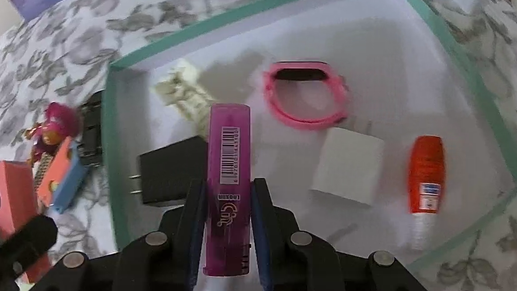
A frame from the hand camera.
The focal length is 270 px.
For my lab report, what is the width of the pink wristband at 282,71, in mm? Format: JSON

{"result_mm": 61}

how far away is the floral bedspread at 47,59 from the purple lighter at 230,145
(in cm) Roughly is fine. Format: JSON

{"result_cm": 36}

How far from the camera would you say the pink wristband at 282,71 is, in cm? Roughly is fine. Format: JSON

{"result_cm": 20}

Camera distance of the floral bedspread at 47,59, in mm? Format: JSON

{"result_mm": 340}

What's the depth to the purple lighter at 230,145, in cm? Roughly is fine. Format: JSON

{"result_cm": 12}

